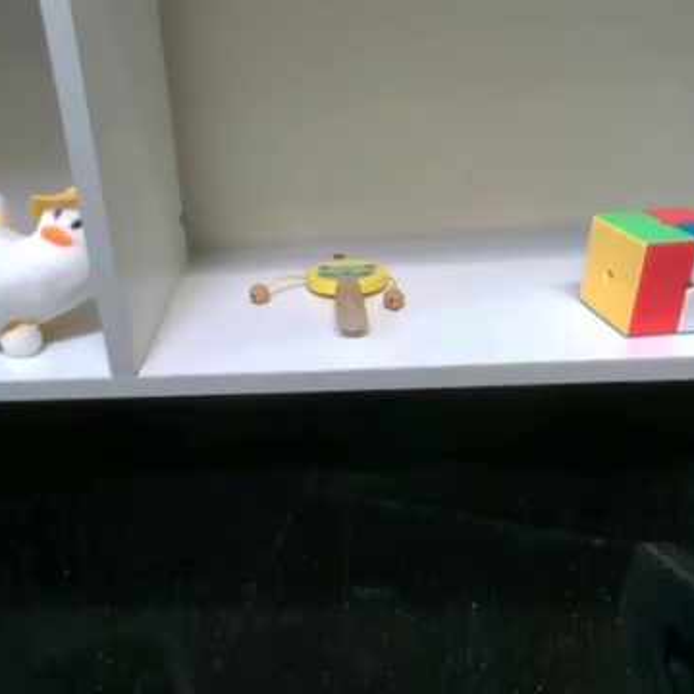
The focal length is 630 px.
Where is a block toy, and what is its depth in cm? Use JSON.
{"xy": [666, 253], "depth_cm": 29.8}
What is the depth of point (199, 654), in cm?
27.6
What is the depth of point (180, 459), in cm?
40.2
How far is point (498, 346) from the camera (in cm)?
32.2
